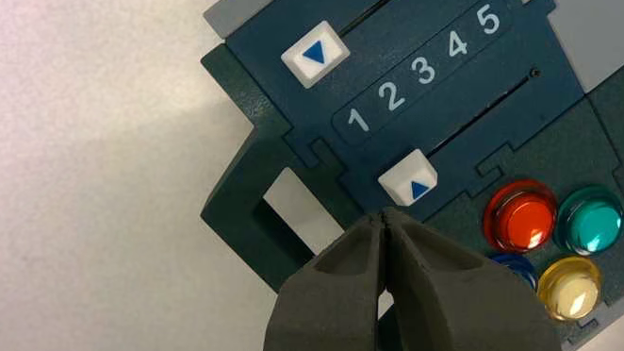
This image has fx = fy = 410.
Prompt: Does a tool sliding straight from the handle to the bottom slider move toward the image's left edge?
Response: No.

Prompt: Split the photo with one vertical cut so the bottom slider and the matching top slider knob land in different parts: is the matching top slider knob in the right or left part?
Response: Left.

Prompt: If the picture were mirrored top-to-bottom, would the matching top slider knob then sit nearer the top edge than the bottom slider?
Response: No.

